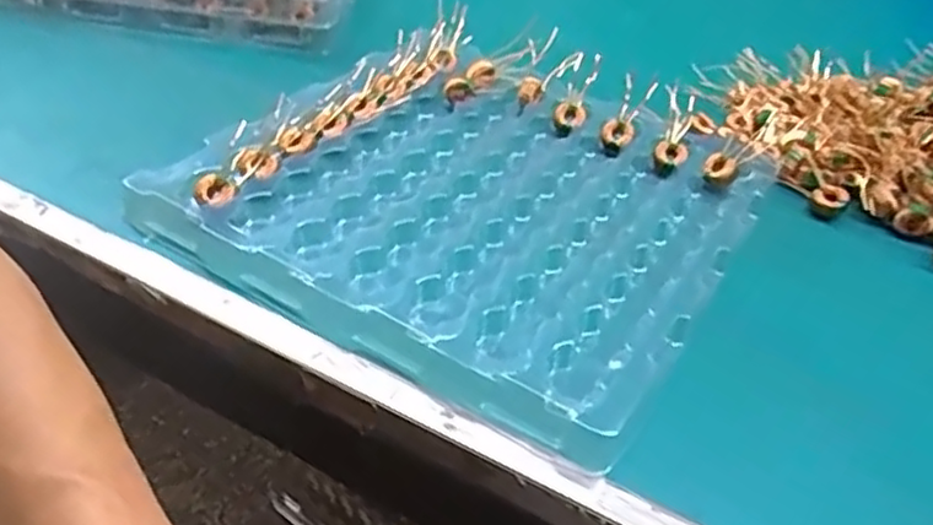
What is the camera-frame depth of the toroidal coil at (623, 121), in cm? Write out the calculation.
Edge pixels: (652, 82), (617, 153)
True span across the view ≈ 5.5 cm
Apparent span = √((652 − 617)² + (153 − 82)²) = 79 px
Focal length ≈ 770 px
Distance = focal length × true span / apparent span = 770 × 5.5 / 79 = 53.6 cm
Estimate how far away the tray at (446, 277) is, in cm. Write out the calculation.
Edge pixels: (123, 182), (633, 430)
True span across the view ≈ 33.4 cm
Apparent span = √((633 − 123)² + (430 − 182)²) = 567 px
Distance = focal length × true span / apparent span = 770 × 33.4 / 567 = 45.4 cm
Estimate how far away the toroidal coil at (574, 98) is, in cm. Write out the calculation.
Edge pixels: (601, 56), (556, 132)
True span across the view ≈ 6.4 cm
Apparent span = √((601 − 556)² + (132 − 56)²) = 88 px
Distance = focal length × true span / apparent span = 770 × 6.4 / 88 = 56.0 cm
